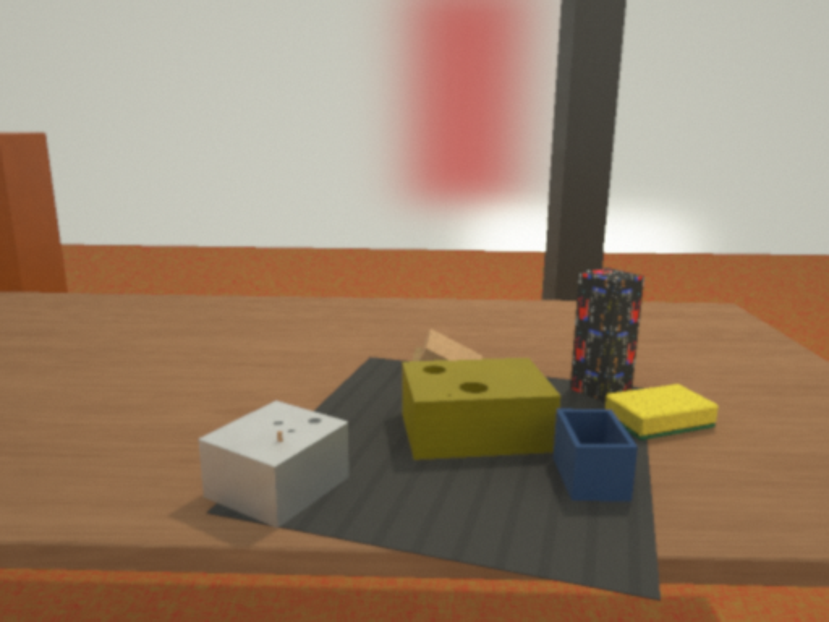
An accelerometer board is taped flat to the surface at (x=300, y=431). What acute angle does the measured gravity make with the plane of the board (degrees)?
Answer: about 90°
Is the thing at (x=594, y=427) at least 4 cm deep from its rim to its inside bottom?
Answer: yep
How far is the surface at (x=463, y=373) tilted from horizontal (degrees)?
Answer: about 0°
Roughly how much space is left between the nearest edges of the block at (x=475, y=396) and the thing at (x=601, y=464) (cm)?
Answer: about 1 cm
